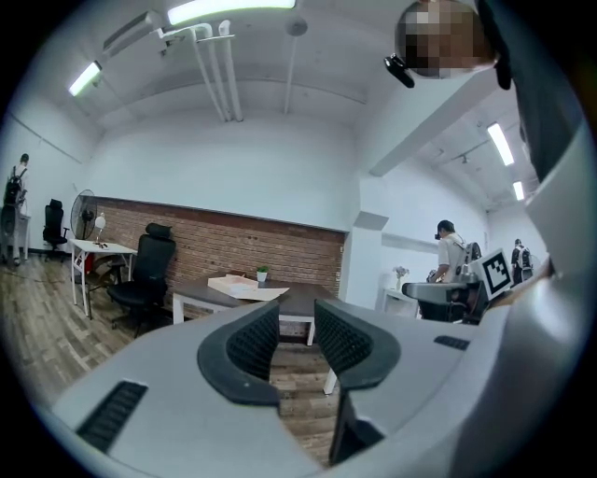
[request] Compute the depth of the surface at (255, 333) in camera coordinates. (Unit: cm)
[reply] 7.9 cm
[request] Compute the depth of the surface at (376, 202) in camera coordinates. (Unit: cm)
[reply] 146.3 cm
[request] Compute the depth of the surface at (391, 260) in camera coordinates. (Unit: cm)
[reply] 171.3 cm
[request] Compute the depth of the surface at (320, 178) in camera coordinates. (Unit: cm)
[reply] 165.2 cm
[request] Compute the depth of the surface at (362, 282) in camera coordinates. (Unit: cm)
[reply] 148.1 cm
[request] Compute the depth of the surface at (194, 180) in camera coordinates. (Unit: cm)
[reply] 143.3 cm
